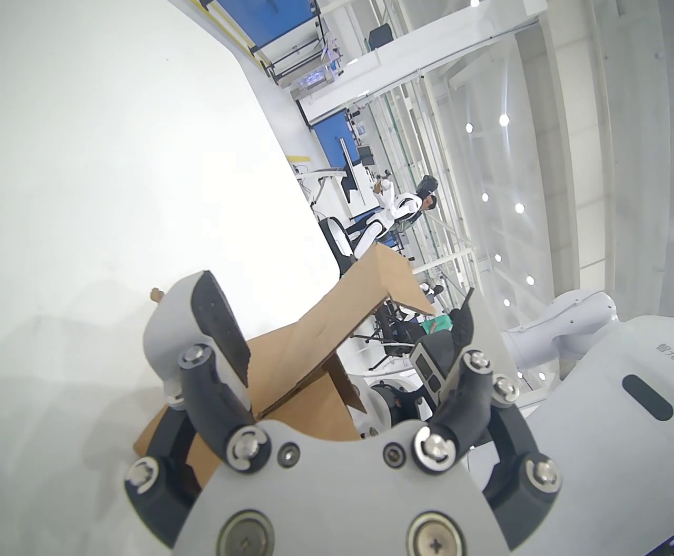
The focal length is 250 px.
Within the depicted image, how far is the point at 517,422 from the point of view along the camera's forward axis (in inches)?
2.79

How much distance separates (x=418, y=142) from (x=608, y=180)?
3.71m

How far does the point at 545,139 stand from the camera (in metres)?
4.26

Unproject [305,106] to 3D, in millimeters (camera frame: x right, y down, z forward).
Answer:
(-734, -3289, 4709)

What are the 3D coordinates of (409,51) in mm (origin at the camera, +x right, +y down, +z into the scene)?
(1116, -3870, 4077)

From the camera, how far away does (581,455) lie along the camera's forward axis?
291 millimetres

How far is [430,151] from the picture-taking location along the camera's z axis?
584.4 centimetres

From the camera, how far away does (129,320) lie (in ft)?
0.48

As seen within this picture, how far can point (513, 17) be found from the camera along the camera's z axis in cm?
337.3

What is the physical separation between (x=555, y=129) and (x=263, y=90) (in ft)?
15.58

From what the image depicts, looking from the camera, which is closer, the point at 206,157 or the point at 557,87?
the point at 206,157

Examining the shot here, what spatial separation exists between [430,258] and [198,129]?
643.2cm

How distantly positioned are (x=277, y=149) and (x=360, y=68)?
5088 mm

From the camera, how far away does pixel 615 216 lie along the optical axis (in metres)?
3.96

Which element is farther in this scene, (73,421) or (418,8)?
(418,8)

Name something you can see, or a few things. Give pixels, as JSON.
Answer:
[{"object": "carton", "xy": [317, 343]}]

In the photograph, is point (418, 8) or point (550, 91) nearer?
point (550, 91)

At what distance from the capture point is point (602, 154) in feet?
12.23
